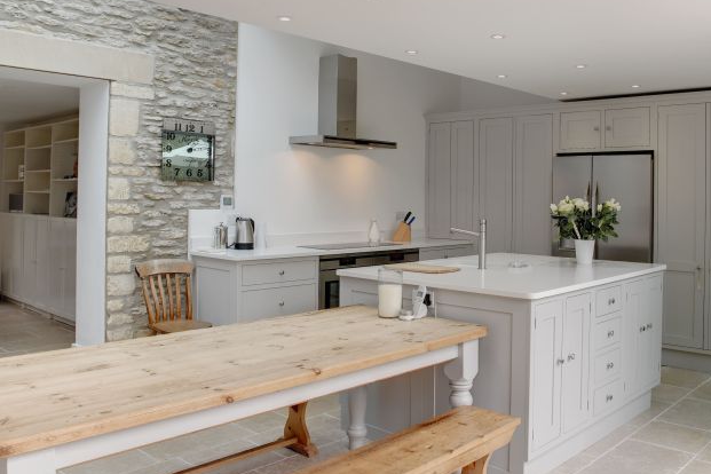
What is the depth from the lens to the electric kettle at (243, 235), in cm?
539.8
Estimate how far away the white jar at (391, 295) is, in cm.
312.1
